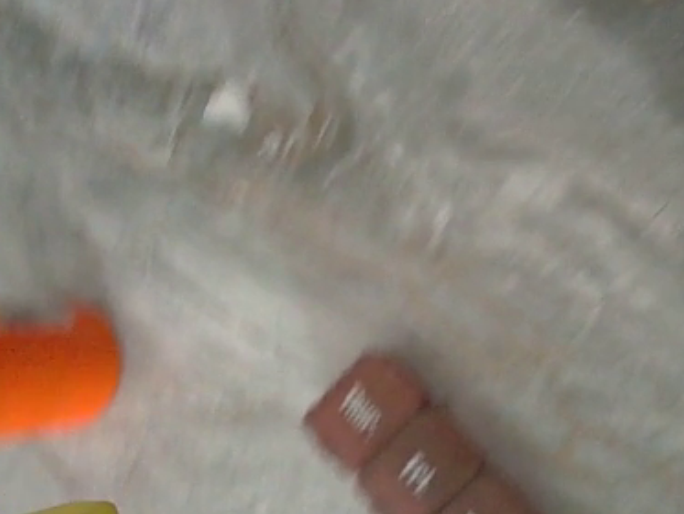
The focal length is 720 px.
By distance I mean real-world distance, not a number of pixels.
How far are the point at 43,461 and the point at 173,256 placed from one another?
0.350ft

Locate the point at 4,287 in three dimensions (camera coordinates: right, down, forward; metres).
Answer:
(-0.151, 0.014, 0.338)

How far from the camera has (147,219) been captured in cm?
31.6

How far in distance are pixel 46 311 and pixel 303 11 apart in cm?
17.1

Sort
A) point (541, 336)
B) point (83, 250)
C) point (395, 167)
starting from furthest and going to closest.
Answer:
1. point (83, 250)
2. point (395, 167)
3. point (541, 336)

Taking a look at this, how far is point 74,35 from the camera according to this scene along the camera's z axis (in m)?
0.339

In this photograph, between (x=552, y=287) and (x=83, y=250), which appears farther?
(x=83, y=250)

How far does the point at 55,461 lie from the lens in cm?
31.9

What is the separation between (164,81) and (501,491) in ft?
0.718

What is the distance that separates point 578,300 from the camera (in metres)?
0.250

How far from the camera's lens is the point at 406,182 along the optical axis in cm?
27.7

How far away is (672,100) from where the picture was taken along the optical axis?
0.246m

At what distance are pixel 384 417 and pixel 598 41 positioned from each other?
0.158m

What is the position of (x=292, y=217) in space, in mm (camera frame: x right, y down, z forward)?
(-19, -16, 292)

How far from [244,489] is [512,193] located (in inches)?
6.14

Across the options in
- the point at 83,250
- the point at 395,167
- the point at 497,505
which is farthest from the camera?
the point at 83,250

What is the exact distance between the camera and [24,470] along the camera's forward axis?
32.4 cm

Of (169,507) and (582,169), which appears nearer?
(582,169)

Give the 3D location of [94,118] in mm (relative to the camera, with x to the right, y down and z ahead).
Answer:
(-109, -61, 331)

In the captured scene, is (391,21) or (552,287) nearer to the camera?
(552,287)

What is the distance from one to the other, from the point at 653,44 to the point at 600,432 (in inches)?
5.55

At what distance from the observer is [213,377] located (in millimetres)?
297

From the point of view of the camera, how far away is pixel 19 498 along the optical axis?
0.324m
